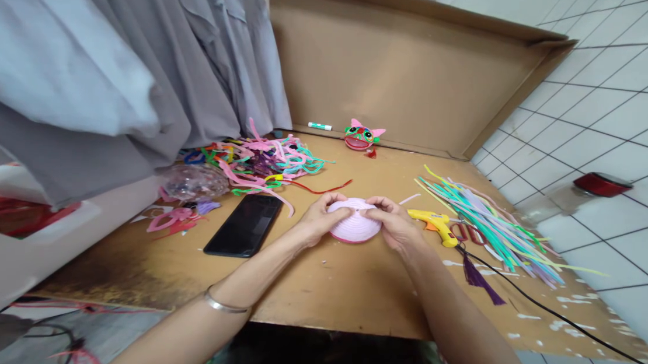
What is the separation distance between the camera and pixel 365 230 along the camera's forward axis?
283 mm

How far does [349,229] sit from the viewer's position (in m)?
0.28

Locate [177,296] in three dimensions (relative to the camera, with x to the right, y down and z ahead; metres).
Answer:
(-0.194, 0.204, 0.257)

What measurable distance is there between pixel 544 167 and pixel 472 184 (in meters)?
0.18

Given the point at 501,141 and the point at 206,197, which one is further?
the point at 501,141

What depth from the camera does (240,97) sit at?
446 millimetres

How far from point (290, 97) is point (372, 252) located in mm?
772

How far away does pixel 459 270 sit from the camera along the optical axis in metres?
0.30

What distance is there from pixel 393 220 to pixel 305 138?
1.954 ft

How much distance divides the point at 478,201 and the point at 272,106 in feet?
2.25

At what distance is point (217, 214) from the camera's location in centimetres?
37.4

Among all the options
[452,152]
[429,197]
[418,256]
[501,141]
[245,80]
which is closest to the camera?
[418,256]

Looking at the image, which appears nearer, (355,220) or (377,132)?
(355,220)

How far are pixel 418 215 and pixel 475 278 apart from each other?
180 millimetres

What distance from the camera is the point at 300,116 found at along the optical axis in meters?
0.78

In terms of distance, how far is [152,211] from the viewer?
1.230 ft

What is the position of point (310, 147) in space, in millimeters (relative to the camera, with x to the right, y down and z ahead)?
(-43, -164, 695)

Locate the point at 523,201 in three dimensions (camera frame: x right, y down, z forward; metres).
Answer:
(0.594, 0.076, 0.470)

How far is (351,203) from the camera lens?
0.30 m

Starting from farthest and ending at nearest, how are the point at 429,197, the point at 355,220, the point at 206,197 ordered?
the point at 429,197, the point at 206,197, the point at 355,220

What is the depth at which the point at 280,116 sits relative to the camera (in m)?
0.60

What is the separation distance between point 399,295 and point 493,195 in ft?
1.84
